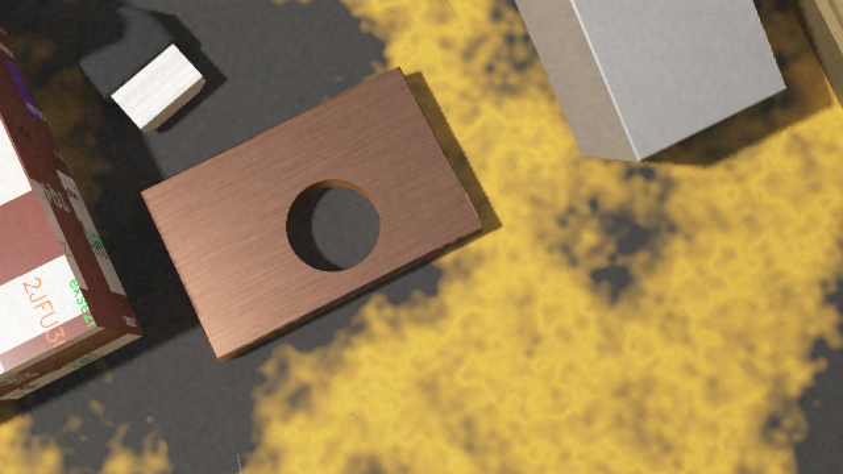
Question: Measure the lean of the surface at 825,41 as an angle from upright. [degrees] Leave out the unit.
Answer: 0

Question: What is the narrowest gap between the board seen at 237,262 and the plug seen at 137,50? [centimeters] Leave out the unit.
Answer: 1.7

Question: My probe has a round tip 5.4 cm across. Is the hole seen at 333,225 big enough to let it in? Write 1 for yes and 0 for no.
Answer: 0

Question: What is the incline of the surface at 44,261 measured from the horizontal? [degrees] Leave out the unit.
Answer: 0

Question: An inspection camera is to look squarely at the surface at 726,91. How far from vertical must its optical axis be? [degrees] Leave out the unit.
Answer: 19

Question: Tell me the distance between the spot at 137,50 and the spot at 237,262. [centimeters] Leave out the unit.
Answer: 6.9

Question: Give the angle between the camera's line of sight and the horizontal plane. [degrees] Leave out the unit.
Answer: 80

